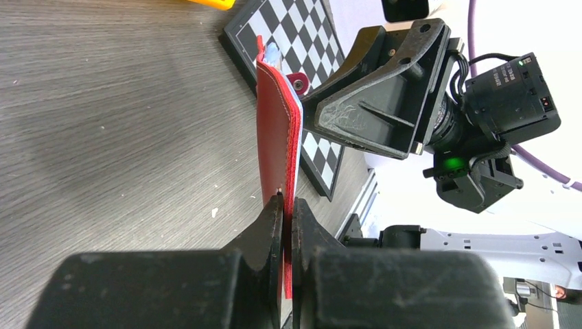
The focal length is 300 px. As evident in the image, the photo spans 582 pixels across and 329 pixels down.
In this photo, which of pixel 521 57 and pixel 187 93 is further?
pixel 187 93

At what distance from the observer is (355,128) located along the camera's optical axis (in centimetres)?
19.0

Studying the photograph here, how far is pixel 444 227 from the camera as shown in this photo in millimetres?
789

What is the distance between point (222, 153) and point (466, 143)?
0.827 ft

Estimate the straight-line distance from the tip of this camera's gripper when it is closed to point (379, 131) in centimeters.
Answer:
9.5

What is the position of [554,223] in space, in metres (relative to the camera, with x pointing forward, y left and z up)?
(0.338, -0.304, -0.067)

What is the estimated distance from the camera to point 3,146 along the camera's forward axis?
17.2cm

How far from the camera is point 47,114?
0.19m

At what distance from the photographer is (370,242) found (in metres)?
0.55

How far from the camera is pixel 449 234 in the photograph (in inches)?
18.55

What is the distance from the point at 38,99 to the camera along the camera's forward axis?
0.19 metres

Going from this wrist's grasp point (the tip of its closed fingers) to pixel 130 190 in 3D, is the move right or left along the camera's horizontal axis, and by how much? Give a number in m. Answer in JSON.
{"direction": "left", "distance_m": 0.124}

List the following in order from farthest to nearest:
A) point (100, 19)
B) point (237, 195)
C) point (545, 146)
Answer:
point (545, 146)
point (237, 195)
point (100, 19)

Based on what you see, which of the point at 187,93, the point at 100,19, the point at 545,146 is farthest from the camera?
the point at 545,146

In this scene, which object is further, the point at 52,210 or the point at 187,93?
the point at 187,93

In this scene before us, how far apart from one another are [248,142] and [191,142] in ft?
0.28

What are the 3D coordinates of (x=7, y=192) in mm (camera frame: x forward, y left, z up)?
(171, 165, -16)

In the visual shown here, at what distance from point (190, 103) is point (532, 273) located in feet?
1.58

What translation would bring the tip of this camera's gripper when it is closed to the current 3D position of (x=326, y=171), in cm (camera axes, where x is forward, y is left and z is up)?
(35.5, -6.3, 0.8)

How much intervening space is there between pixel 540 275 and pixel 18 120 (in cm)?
56.8

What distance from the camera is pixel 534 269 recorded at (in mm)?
392

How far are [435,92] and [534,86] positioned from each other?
85mm

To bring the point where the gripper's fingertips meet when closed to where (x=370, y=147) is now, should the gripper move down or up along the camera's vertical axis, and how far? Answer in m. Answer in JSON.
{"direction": "up", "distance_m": 0.030}

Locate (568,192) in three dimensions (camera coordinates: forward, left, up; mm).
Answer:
(308, -291, -28)

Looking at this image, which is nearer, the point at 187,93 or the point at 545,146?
the point at 187,93

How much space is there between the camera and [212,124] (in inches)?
12.42
